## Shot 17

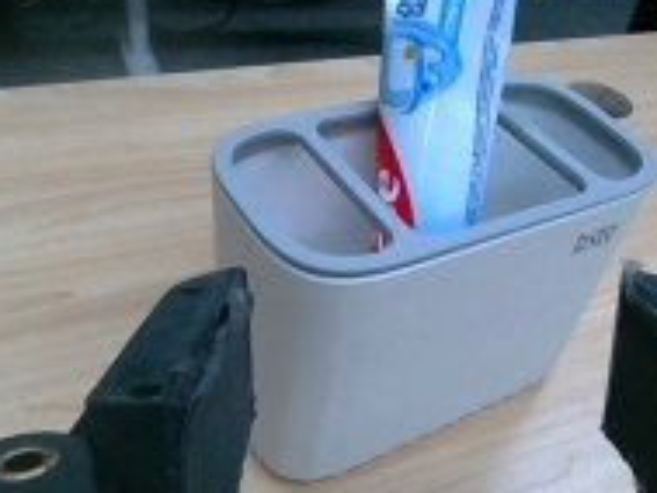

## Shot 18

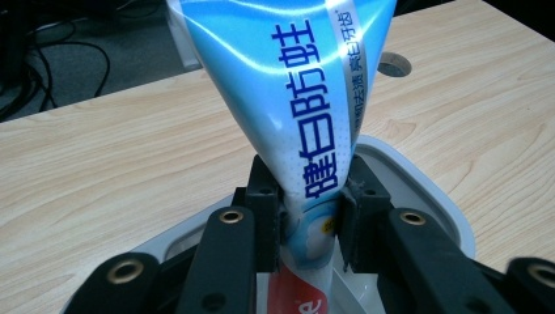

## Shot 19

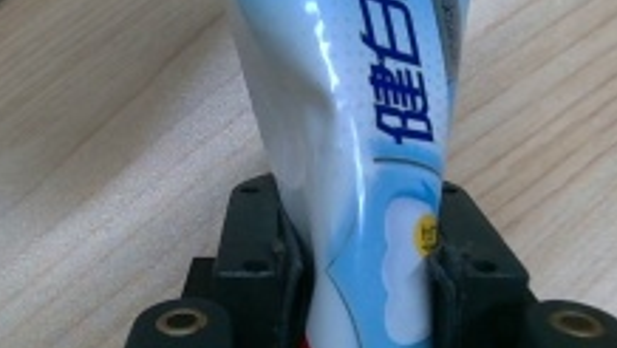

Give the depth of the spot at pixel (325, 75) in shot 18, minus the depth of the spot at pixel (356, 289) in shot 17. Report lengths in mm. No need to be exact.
-131 mm
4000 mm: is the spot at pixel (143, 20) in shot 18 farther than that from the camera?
No
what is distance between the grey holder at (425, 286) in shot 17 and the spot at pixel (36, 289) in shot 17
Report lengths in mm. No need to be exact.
195 mm
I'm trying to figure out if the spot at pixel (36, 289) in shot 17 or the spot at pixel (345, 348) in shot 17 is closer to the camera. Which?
The spot at pixel (345, 348) in shot 17
